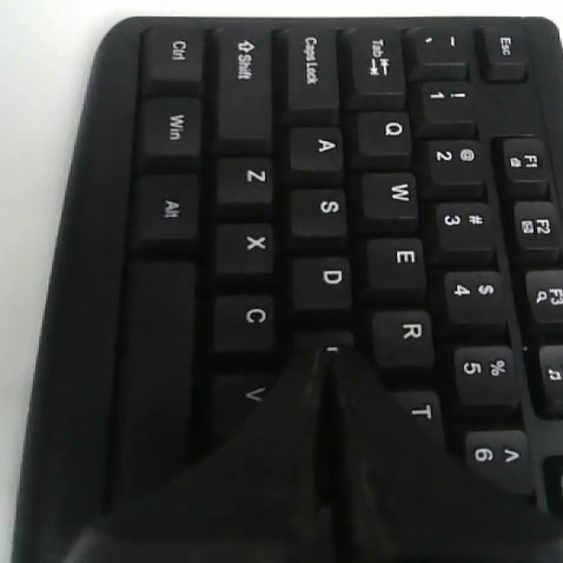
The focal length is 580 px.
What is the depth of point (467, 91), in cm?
16.3
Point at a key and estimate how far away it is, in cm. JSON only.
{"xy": [243, 106], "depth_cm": 15.8}
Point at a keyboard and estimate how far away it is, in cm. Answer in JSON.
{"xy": [290, 185], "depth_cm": 15.3}
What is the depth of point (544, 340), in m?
0.141
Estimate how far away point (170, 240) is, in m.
0.145
